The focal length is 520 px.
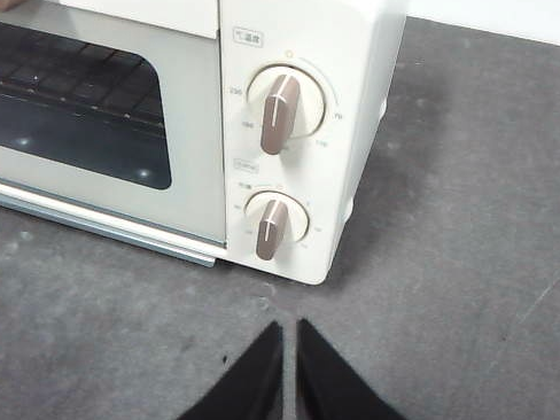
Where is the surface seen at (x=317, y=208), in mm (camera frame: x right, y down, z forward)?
(20, -1, 272)

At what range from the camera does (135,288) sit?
1.122 feet

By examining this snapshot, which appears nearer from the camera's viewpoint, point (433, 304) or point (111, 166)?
point (111, 166)

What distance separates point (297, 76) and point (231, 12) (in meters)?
0.037

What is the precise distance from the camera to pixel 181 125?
0.268 metres

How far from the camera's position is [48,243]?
0.364 metres

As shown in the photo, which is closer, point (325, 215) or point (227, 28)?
point (227, 28)

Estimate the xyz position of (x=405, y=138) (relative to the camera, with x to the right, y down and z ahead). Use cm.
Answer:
(11.7, -6.7, 47.9)

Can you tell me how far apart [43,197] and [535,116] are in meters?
0.455

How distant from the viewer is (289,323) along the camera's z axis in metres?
0.331

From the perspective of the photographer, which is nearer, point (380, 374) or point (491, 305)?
point (380, 374)

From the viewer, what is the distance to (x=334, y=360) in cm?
9.8

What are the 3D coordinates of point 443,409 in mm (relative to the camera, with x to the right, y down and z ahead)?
(94, 114, 296)

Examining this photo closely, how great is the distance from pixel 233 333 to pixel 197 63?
168 millimetres

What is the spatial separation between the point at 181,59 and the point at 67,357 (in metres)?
0.187

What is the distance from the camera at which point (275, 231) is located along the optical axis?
26.7cm

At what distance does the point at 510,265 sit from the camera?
1.232 ft

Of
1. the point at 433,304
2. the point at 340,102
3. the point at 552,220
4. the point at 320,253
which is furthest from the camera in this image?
the point at 552,220

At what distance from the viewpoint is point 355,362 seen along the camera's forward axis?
31.4cm

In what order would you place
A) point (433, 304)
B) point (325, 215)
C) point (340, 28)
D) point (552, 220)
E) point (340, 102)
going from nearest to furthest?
point (340, 28), point (340, 102), point (325, 215), point (433, 304), point (552, 220)

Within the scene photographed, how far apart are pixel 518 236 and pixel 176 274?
259mm

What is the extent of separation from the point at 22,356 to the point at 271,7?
9.50 inches

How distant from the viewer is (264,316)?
1.093 ft
